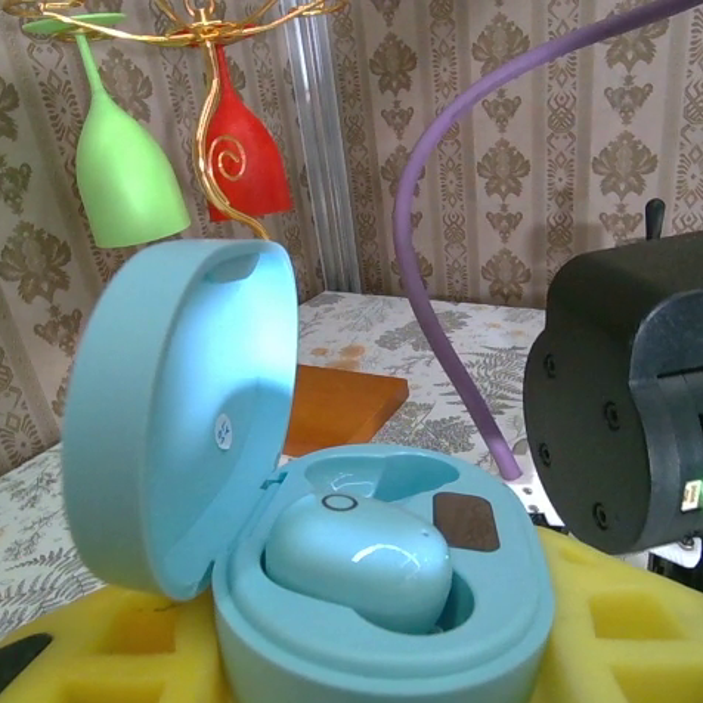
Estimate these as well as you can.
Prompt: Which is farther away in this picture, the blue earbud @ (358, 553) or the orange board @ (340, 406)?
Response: the orange board

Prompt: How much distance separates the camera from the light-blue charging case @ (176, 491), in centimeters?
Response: 7.6 cm

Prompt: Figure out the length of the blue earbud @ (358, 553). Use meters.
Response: 0.022 m

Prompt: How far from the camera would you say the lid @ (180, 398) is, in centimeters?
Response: 7.9 cm

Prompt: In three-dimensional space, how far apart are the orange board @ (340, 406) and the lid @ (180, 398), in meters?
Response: 0.426 m

